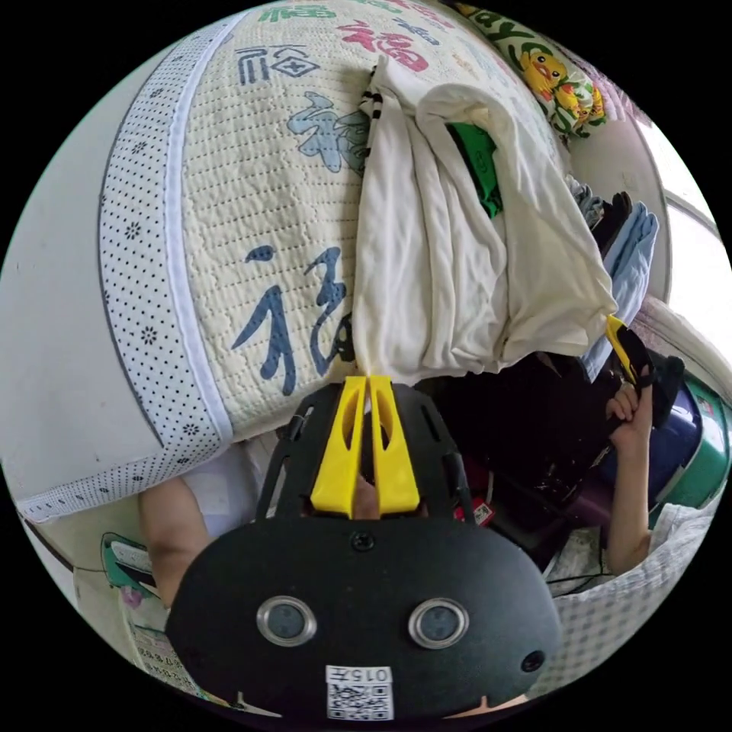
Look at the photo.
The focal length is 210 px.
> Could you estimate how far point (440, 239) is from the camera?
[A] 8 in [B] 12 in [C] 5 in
[C] 5 in
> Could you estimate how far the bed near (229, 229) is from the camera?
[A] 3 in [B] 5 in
[A] 3 in
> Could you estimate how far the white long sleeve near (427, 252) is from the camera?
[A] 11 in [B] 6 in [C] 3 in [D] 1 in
[B] 6 in
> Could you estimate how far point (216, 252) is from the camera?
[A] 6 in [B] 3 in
[B] 3 in
